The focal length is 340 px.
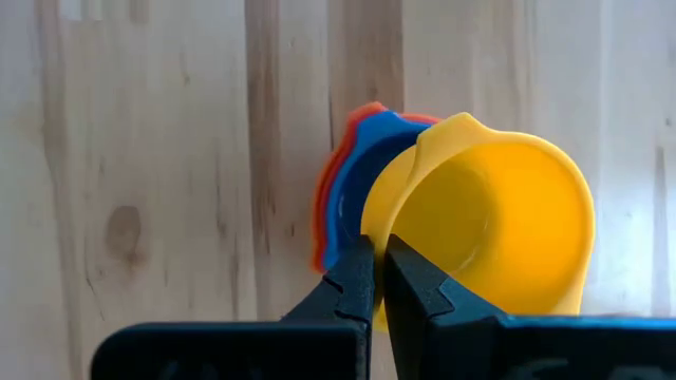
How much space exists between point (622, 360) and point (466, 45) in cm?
20.5

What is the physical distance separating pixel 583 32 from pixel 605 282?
0.17 metres

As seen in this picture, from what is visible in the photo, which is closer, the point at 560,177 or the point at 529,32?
the point at 560,177

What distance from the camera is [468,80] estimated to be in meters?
0.21

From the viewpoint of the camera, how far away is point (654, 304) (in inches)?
9.33

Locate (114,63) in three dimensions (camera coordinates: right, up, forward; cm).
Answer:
(-11.7, 6.5, 17.2)

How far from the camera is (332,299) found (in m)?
0.07

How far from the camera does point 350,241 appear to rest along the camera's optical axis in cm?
13.4

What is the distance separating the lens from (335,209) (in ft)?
0.43

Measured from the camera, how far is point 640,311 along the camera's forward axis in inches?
9.26

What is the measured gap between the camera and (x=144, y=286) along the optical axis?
17.9 cm

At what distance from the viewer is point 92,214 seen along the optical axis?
17.3cm

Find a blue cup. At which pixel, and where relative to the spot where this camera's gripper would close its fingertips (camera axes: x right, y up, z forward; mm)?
(353,181), offset (-7, 22, 24)

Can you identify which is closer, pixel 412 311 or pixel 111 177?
pixel 412 311

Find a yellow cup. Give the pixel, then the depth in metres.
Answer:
(495,228), 0.139 metres

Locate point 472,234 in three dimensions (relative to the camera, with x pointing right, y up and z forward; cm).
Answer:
(5.3, -1.8, 14.1)

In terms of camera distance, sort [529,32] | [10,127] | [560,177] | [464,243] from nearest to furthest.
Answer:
[560,177] → [464,243] → [10,127] → [529,32]

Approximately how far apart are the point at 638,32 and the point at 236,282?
0.30 meters

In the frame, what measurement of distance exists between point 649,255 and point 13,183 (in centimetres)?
38.3
